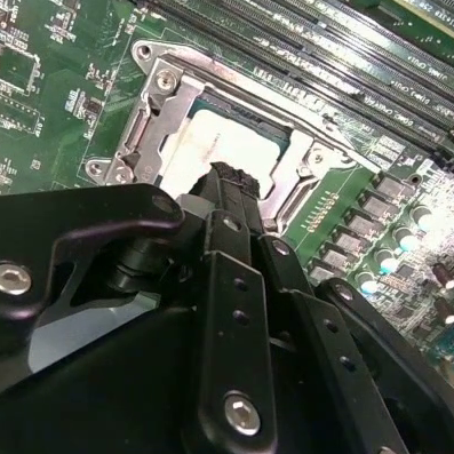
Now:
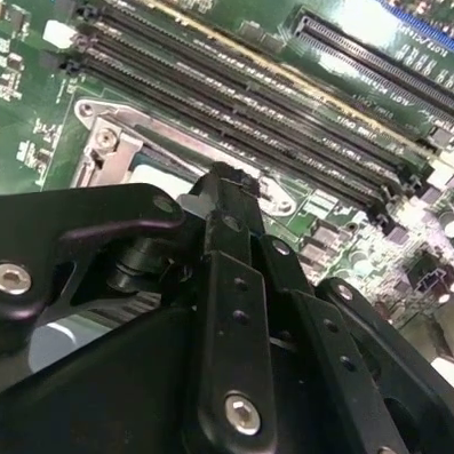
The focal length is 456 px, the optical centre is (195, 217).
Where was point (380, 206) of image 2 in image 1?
[449, 153]
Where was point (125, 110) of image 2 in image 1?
[185, 51]
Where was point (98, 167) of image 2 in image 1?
[154, 114]
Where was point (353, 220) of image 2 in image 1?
[418, 171]
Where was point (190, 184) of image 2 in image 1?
[251, 131]
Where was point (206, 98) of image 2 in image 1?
[273, 36]
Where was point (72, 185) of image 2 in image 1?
[124, 137]
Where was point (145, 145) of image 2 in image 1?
[206, 90]
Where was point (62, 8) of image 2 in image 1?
out of view
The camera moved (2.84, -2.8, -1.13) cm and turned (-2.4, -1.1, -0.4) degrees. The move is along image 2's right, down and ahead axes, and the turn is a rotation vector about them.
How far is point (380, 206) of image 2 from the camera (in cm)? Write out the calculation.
In image 1: (449, 153)
Lens distortion: small
Corrected for the turn = (449, 153) rotated by (2.4, 1.1, 0.4) degrees = (463, 134)
Disparity in x = 463 - 380 = 83 px
Pixels from centre = 463 - 195 = 268 px
Depth = (focal length * move right - pixels from centre * move ahead) / disparity = (456 * 2.84 - 268 * (-1.13)) / 83 = (1295.04 - (-302.84)) / 83 = 1597.88 / 83 = 19.3 cm
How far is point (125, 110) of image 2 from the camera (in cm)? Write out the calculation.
In image 1: (185, 51)
Lens distortion: small
Corrected for the turn = (185, 51) rotated by (2.4, 1.1, 0.4) degrees = (195, 29)
Disparity in y = 29 - 110 = -81 px
Pixels from centre = 29 - 217 = -188 px
Depth = (focal length * move down - pixels from centre * move ahead) / disparity = (456 * (-2.8) - (-188) * (-1.13)) / (-81) = (-1276.8 - 212.44) / (-81) = -1489.24 / (-81) = 18.4 cm
